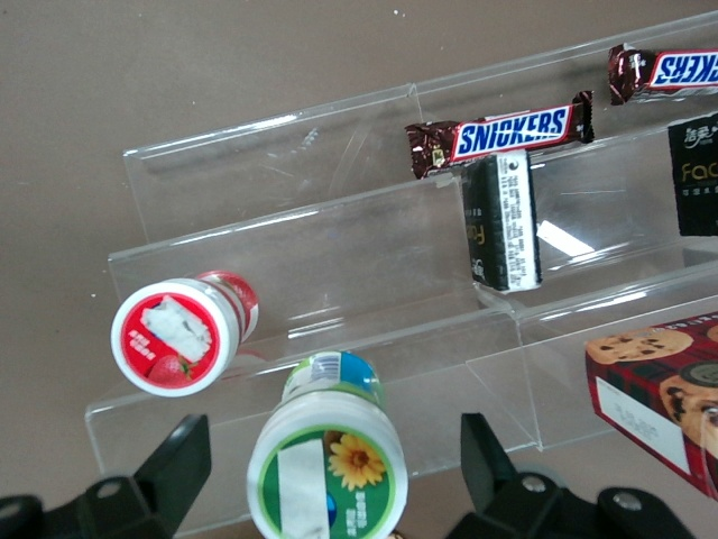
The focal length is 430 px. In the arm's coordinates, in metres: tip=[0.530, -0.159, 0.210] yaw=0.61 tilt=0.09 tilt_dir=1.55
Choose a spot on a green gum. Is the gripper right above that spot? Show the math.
Green gum: at (327, 459)
Where the gripper would land: (337, 418)
Offset right in the picture ≈ -0.004 m
Offset up in the picture ≈ -0.009 m
Picture right, in the arm's axes = (cos(yaw), sin(yaw)) = (cos(0.61), sin(0.61)) = (0.820, 0.573)
Picture up, in the arm's axes = (-sin(yaw), cos(yaw)) = (-0.573, 0.820)
Move = offset right · picture right + offset up · picture up = -0.004 · (0.820, 0.573) + (-0.009) · (-0.573, 0.820) = (0.002, -0.010) m
Target = tip + move = (0.530, -0.159) + (0.002, -0.010) = (0.532, -0.169) m
Length of the move = √(0.002² + (-0.010)²) = 0.010 m
Lined up (within 0.02 m)? 0.010 < 0.02, so yes
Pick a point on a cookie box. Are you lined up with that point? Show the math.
Cookie box: at (662, 387)
Where the gripper would land: (337, 418)
Offset right in the picture ≈ 0.130 m
Offset up in the picture ≈ 0.003 m
Picture right, in the arm's axes = (cos(yaw), sin(yaw)) = (cos(0.61), sin(0.61)) = (0.820, 0.573)
Picture up, in the arm's axes = (-sin(yaw), cos(yaw)) = (-0.573, 0.820)
Move = offset right · picture right + offset up · picture up = 0.130 · (0.820, 0.573) + 0.003 · (-0.573, 0.820) = (0.105, 0.077) m
Target = tip + move = (0.530, -0.159) + (0.105, 0.077) = (0.635, -0.082) m
Length of the move = √(0.105² + 0.077²) = 0.130 m
Lined up (within 0.02 m)? 0.130 ≥ 0.02, so no
